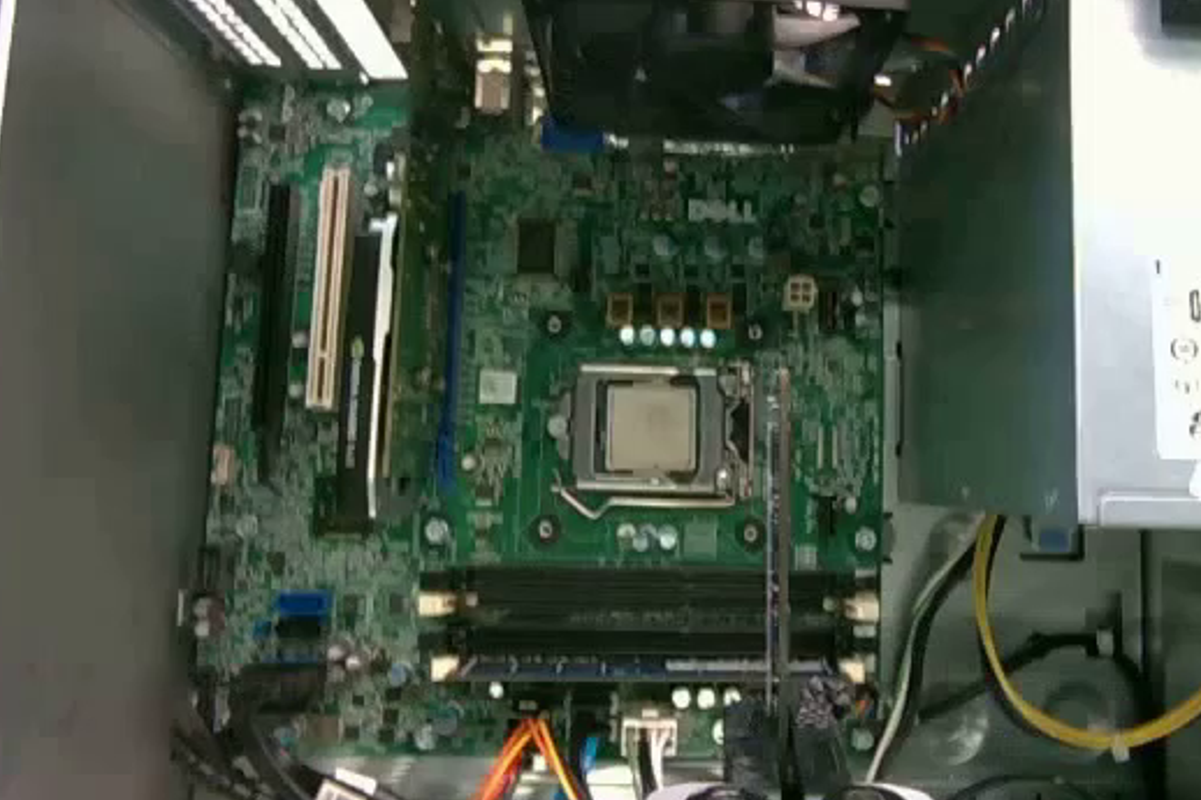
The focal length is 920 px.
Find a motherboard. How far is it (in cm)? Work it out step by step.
Position in the image: (543, 400)
Edges: (216, 408), (882, 446)
Apparent span = √((882 − 216)² + (446 − 408)²) = 667 px
Physical span ≈ 25.1 cm
Distance = focal length × physical span / apparent span = 920 × 25.1 / 667 = 34.6 cm
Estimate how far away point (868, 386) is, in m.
0.359
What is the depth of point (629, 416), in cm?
34.7
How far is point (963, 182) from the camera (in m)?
0.294
